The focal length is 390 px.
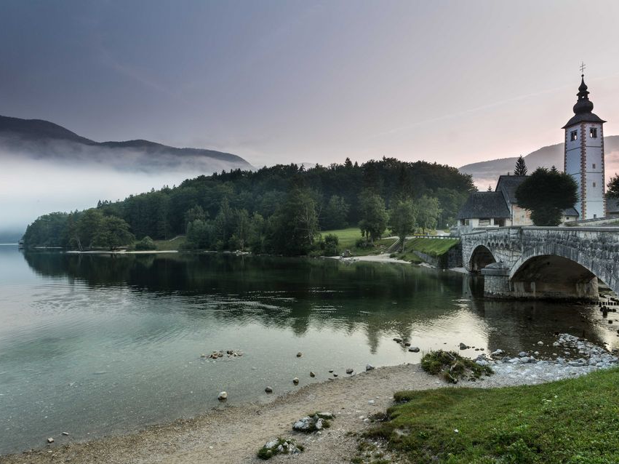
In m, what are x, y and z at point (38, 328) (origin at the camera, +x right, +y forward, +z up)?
(-23.10, 34.16, -8.24)

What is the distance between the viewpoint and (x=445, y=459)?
10.3 meters

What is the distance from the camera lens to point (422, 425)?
42.0 feet

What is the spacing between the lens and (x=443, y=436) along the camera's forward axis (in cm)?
1152

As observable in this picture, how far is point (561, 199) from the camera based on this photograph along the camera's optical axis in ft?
226

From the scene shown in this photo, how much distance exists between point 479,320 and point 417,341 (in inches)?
349

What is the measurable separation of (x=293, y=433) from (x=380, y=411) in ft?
11.9

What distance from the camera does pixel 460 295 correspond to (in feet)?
149

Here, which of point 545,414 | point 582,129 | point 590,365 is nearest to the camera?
point 545,414

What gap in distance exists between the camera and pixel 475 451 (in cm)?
988

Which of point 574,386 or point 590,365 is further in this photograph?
point 590,365

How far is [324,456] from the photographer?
481 inches

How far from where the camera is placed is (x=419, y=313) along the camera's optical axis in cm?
3650

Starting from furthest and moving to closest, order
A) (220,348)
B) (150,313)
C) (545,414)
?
(150,313) → (220,348) → (545,414)

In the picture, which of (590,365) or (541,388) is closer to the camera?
(541,388)

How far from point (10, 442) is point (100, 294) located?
4161 centimetres

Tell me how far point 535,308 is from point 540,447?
3215 cm

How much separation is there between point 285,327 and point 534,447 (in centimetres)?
2475

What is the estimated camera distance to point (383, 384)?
19.2 meters

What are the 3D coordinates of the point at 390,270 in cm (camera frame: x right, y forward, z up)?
(1568, 7483, -742)

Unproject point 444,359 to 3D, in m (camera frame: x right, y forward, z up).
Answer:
(7.40, 20.99, -6.98)

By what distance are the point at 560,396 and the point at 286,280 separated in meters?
53.9

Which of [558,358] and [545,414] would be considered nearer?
[545,414]
